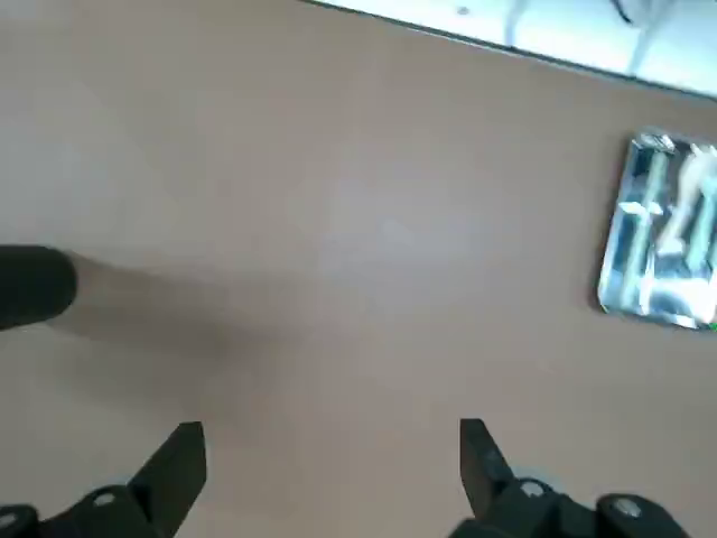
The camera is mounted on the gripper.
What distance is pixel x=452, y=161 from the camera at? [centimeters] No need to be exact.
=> 58 cm
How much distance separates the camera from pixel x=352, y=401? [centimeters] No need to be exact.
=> 59 cm
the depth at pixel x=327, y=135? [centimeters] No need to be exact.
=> 57 cm
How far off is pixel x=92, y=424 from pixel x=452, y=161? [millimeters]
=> 583 mm
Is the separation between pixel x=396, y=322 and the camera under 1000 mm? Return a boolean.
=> True
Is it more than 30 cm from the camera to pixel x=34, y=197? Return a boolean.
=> True
